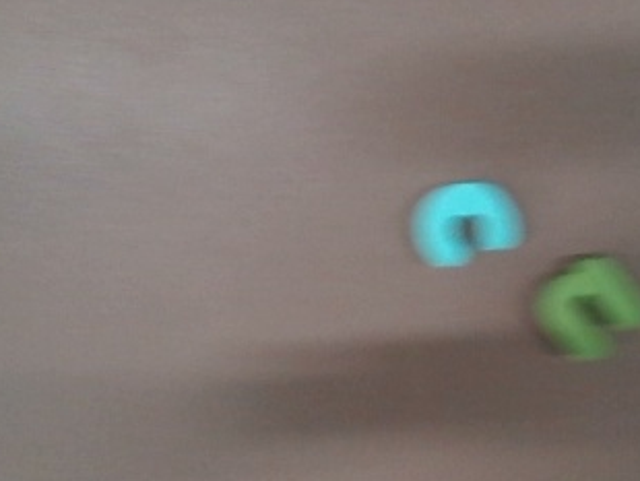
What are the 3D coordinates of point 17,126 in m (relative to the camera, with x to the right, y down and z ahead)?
(-0.087, -0.033, 0.239)

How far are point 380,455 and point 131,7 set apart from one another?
149 mm

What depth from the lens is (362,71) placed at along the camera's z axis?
224mm

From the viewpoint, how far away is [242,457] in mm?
247

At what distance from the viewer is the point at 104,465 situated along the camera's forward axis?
253 mm

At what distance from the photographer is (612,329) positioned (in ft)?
0.742

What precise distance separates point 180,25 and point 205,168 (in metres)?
0.040

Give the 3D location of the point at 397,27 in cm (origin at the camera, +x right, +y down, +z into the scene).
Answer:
(2.2, -5.9, 22.0)

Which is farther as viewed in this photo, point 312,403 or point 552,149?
point 312,403

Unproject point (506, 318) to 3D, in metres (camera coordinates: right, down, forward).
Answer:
(0.055, 0.023, 0.230)

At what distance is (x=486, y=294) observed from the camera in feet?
0.753

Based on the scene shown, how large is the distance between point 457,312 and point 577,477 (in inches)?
2.47

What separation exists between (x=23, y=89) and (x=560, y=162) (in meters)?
0.155

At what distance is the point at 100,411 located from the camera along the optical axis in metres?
0.250

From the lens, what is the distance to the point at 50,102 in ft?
0.775

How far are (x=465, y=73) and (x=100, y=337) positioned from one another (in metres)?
0.133

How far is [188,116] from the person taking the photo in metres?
0.232

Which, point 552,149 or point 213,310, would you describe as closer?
point 552,149

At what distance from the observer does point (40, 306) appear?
0.811 feet

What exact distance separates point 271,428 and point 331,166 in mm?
81
